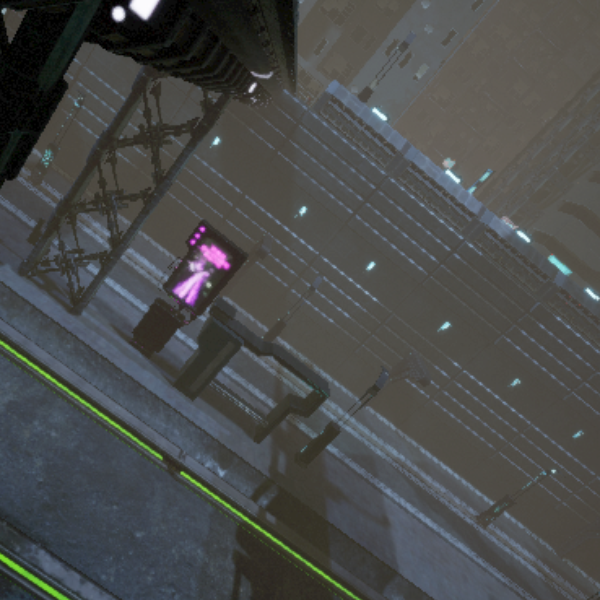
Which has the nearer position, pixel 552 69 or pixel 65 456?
pixel 65 456

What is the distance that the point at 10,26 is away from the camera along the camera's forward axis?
28.5 m

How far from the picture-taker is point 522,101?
67625 millimetres

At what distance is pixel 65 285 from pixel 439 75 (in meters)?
60.1

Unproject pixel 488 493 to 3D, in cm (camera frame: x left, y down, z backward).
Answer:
(-1285, 1357, -3868)

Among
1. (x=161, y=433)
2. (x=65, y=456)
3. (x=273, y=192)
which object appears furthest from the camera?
(x=273, y=192)

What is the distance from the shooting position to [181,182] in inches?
1239

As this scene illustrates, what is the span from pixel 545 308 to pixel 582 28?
154 ft

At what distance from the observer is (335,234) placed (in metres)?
32.9

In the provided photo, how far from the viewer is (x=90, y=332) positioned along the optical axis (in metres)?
19.7

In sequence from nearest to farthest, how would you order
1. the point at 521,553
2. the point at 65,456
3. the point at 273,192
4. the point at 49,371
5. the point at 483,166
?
1. the point at 65,456
2. the point at 49,371
3. the point at 273,192
4. the point at 521,553
5. the point at 483,166

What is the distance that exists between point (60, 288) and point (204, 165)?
44.7 feet

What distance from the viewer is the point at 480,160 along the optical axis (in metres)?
71.0

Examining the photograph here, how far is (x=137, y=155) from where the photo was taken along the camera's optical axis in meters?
30.8

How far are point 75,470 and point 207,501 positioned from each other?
530 cm

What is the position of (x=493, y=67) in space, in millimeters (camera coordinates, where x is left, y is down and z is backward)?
(-22234, -27495, -66375)

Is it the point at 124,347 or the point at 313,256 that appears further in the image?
the point at 313,256

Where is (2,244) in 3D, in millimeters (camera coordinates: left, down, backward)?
(12330, -2307, -19960)

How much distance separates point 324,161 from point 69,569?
25.1 meters

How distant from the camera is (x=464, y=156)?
228 ft

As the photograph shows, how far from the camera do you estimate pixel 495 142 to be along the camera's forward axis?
2772 inches

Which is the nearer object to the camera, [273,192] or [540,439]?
[273,192]

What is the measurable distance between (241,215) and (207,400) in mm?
13866
